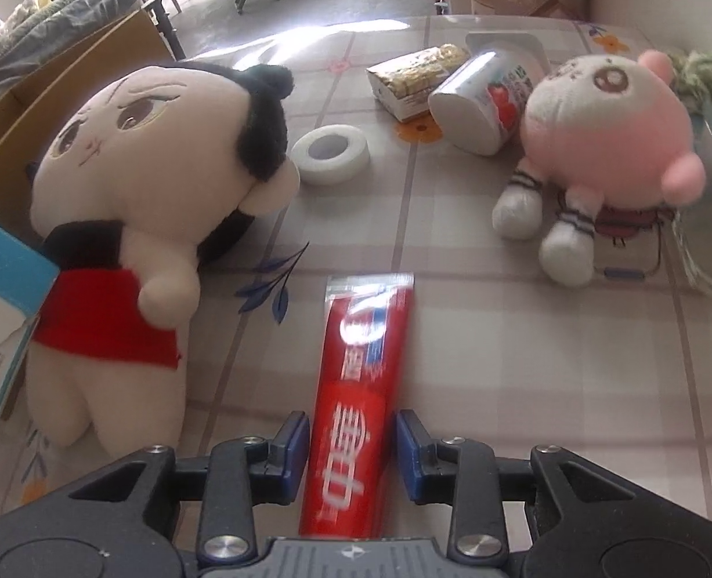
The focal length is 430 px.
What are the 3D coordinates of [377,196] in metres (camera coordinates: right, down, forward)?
(0.012, -0.051, 0.238)

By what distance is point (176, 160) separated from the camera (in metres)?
0.165

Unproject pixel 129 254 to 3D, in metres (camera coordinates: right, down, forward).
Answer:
(-0.091, -0.015, 0.158)

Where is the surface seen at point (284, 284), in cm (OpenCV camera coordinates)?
(-3.6, -0.2, 21.5)

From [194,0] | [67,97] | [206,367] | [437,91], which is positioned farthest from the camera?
[194,0]

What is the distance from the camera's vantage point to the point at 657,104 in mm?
143

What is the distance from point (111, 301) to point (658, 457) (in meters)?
0.219

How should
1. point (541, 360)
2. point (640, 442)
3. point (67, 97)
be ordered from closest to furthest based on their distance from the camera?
point (640, 442)
point (541, 360)
point (67, 97)

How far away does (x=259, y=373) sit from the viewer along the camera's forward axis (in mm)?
188

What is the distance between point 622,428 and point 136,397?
191mm

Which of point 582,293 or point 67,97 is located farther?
point 67,97

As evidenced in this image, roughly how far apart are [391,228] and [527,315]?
0.083 meters

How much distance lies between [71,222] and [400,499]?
6.92 inches

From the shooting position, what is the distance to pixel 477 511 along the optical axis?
2.50 inches

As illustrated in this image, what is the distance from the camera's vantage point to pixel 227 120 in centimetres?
17.7

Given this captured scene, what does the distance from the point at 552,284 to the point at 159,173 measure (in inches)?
6.99

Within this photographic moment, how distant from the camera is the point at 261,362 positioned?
19.1 cm

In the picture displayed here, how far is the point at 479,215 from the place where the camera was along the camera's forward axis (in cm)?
21.5

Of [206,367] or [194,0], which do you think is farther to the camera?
[194,0]

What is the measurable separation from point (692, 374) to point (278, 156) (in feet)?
0.674

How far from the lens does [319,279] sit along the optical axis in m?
0.212

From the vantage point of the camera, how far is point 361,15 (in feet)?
4.629

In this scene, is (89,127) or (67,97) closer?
(89,127)
